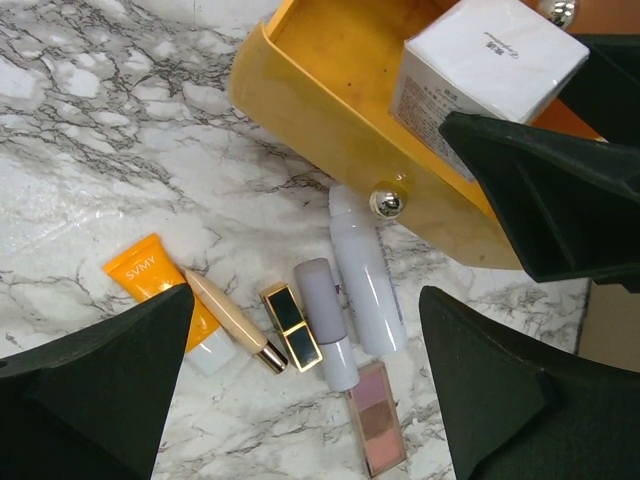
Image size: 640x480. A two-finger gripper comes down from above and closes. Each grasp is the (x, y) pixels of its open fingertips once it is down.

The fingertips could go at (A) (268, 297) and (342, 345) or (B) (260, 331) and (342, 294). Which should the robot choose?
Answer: B

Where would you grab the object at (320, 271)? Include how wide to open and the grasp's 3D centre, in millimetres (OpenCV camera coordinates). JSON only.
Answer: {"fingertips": [[266, 344], [346, 313]], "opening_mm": 80, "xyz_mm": [-14, 75, 355]}

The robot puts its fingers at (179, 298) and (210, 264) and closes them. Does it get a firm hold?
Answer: Yes

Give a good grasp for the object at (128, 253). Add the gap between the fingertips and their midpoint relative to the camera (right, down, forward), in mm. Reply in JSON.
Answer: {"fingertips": [[178, 304], [225, 270]], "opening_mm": 46, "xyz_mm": [-99, 35, 321]}

